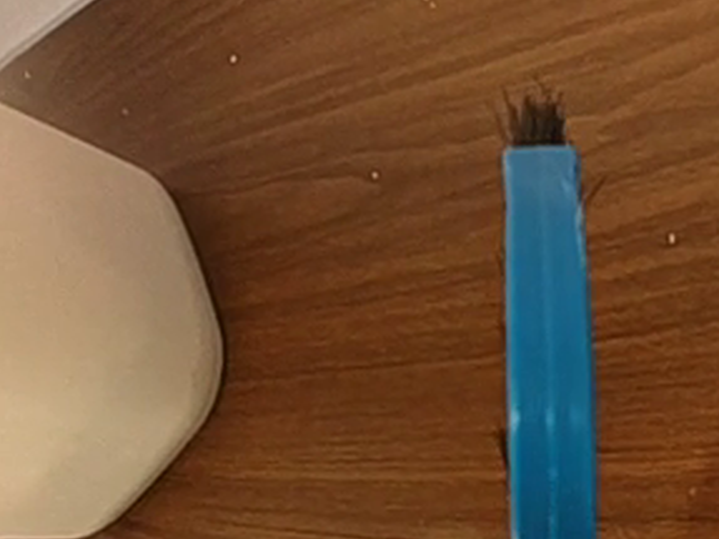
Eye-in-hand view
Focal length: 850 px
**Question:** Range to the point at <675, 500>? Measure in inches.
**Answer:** Around 10.3 inches

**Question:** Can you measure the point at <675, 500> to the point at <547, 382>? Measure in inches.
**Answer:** Around 8.4 inches

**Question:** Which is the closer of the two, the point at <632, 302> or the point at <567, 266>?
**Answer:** The point at <567, 266>

